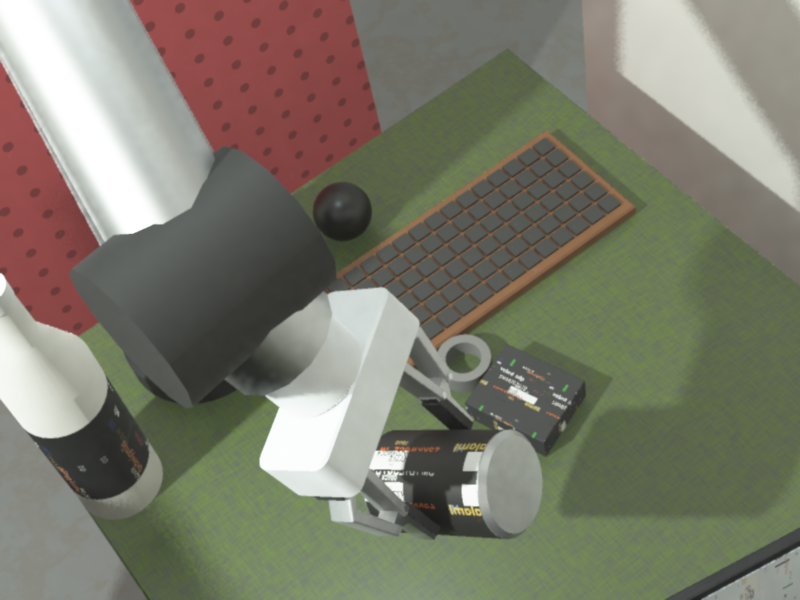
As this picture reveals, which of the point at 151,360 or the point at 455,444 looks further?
the point at 455,444

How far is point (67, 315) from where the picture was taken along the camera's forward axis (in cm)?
181.4

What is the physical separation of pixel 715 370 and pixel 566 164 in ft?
0.842

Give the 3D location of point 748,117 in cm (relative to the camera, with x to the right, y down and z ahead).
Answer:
(34.1, -17.9, 133.1)

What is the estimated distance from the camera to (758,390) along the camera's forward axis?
115.5 centimetres

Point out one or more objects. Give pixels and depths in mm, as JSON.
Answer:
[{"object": "keyboard", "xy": [491, 239], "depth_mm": 1266}, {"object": "ball", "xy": [342, 211], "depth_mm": 1268}]

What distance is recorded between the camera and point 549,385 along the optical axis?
1.158 m

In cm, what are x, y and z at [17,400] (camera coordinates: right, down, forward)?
(-28.8, 7.6, 102.3)

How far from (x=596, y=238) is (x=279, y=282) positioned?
560 mm

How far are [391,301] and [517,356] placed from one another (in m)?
0.325

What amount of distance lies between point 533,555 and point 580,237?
1.022 ft

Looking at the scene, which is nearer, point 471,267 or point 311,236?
point 311,236

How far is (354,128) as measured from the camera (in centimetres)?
193.4

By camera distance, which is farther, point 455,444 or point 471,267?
point 471,267

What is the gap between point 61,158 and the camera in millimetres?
781

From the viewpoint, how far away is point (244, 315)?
2.477ft

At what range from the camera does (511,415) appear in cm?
114.7

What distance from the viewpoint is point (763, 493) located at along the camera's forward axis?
110.3 centimetres
